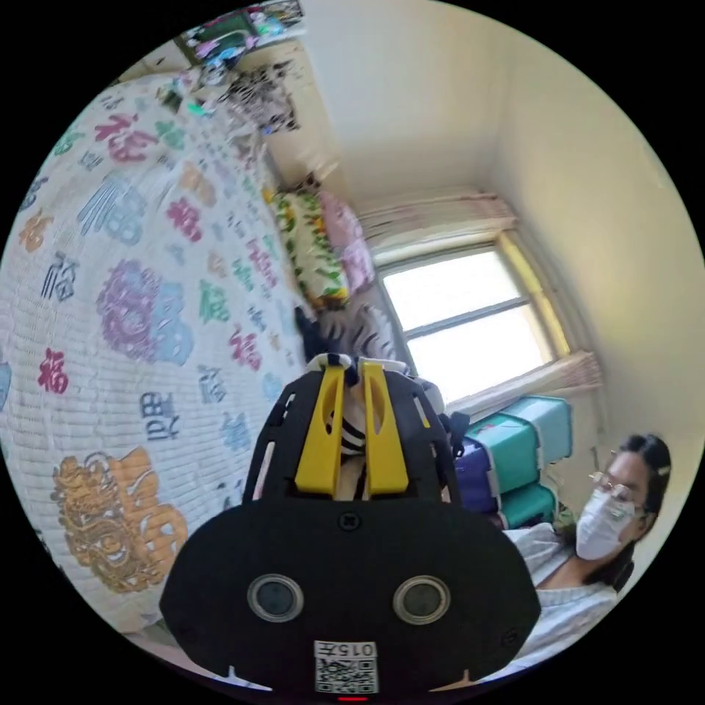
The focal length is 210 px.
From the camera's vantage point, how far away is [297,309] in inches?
41.05

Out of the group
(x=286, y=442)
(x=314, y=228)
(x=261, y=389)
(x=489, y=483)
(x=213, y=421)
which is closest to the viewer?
(x=286, y=442)

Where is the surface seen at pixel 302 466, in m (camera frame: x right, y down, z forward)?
(-0.018, 0.038, 0.067)

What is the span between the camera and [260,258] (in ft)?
2.51

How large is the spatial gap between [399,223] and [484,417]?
193.6cm

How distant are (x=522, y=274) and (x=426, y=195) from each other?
56.60 inches

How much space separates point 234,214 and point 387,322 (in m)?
1.27

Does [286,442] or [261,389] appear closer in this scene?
[286,442]

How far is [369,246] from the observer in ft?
5.89

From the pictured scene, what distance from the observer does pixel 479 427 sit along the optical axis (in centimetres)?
122.6

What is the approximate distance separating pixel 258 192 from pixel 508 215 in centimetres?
258.3

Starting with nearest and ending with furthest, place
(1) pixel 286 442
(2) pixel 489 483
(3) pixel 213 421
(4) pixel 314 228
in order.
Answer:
(1) pixel 286 442, (3) pixel 213 421, (2) pixel 489 483, (4) pixel 314 228

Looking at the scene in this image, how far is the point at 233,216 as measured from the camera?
59.8 cm

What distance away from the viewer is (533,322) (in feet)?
5.82

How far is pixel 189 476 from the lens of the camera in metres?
0.23

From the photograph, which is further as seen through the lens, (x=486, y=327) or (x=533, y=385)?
(x=486, y=327)

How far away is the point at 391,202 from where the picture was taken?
185.0 cm

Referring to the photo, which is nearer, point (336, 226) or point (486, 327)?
point (336, 226)

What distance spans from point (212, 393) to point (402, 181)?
255.6 cm

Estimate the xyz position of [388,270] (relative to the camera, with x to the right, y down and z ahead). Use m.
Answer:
(0.360, -0.955, 2.069)

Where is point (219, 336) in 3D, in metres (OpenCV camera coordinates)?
(-0.319, -0.055, 0.426)

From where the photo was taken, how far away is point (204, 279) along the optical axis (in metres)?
0.41

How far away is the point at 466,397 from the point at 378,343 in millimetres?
1005
